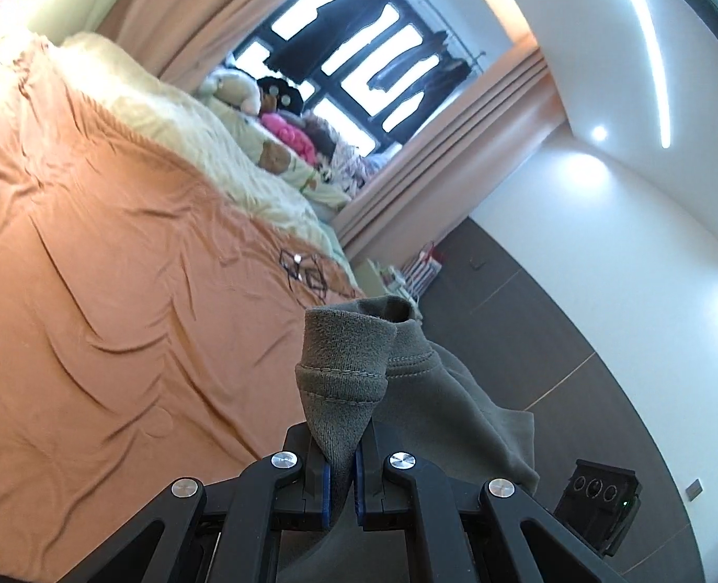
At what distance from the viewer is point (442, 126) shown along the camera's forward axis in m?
1.585

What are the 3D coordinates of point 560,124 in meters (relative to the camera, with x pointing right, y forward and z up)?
(1.474, 1.765, 1.229)

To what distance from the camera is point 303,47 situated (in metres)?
1.468

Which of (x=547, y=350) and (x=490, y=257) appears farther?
(x=490, y=257)

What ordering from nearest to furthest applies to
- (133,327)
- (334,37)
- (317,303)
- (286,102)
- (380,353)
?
1. (380,353)
2. (133,327)
3. (317,303)
4. (334,37)
5. (286,102)

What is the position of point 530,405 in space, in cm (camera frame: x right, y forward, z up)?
(90.8, 143.9, -57.6)

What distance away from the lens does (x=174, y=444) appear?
0.358 m

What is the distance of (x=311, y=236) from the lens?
123.6cm

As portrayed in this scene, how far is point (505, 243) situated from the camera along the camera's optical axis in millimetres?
1912

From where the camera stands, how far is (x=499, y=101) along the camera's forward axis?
1.533 metres

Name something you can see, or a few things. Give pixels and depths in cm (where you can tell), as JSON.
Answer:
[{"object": "rumpled orange bed", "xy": [92, 275], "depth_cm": 41.9}, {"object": "curtained window", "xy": [364, 55]}]

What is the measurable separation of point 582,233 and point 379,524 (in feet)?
6.860

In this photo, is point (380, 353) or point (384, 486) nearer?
point (384, 486)

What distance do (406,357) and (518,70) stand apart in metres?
2.115

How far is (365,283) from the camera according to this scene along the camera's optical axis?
1.929 m

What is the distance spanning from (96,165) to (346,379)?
0.920 meters

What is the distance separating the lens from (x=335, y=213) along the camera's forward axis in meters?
1.881
